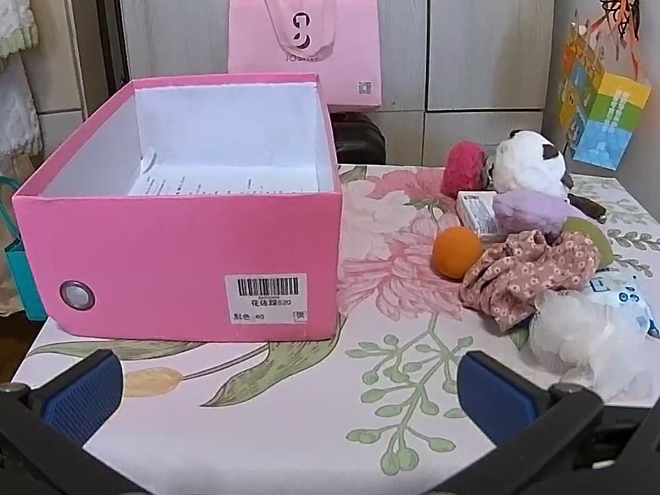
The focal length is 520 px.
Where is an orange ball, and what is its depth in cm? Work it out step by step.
Pixel: (459, 248)
Opposite edges: (437, 271), (472, 230)
Apparent size = sqrt((472 - 437)**2 + (271 - 230)**2) = 54 px
True size ~ 4.2 cm
Depth = focal length * true size / apparent size = 520 * 4.2 / 54 = 40.4 cm
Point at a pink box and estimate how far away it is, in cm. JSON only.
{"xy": [186, 216], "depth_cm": 29.3}
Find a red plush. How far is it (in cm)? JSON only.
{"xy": [462, 172], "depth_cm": 49.5}
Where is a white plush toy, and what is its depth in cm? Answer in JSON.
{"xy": [525, 162], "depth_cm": 45.0}
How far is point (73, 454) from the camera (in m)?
0.072
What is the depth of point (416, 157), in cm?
129.1
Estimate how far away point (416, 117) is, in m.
1.236
